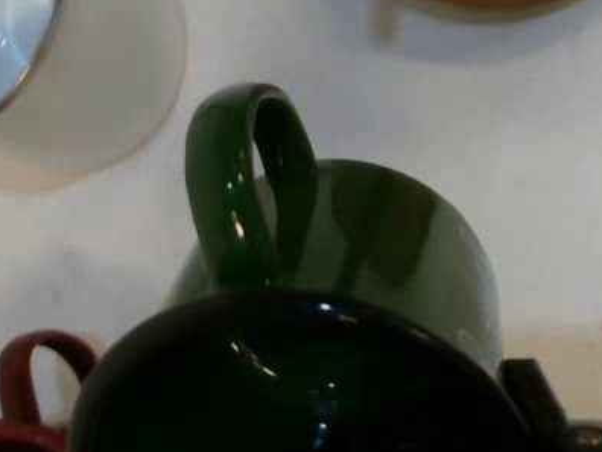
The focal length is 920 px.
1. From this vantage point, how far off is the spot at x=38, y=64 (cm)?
30.0 cm
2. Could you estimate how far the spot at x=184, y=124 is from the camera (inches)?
15.3 in
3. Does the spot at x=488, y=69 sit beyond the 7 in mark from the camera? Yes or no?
yes
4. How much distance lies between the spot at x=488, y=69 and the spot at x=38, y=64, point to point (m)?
0.162 m
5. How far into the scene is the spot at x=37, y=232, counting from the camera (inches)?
16.1 in
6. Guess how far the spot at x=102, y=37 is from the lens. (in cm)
32.8 cm
